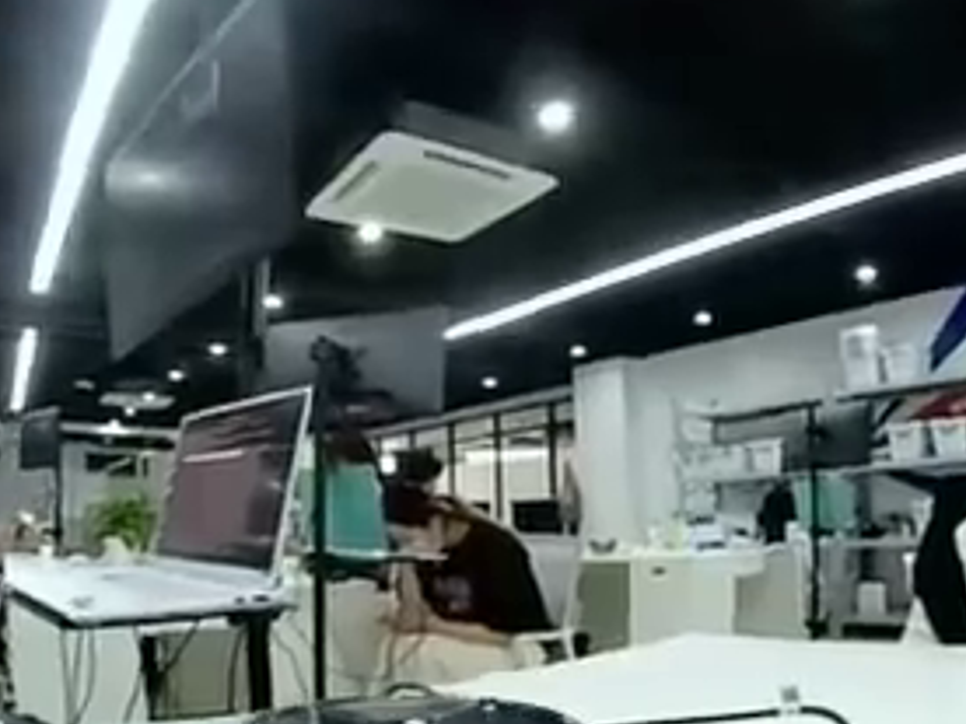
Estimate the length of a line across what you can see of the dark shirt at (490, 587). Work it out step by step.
Real size ≈ 42.1 cm
Edge pixels: (449, 552), (542, 632)
Size in the image = √((542 - 449)² + (632 - 552)²) = 123 px
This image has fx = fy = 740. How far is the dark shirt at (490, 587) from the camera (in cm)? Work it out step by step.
Depth = focal length × real size / size in the image = 740 × 42.1 / 123 = 253.3 cm
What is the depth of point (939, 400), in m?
4.230
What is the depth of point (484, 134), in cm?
316.0
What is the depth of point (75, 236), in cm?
417.1
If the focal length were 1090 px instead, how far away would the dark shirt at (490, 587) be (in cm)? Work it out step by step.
Depth = focal length × real size / size in the image = 1090 × 42.1 / 123 = 373.1 cm
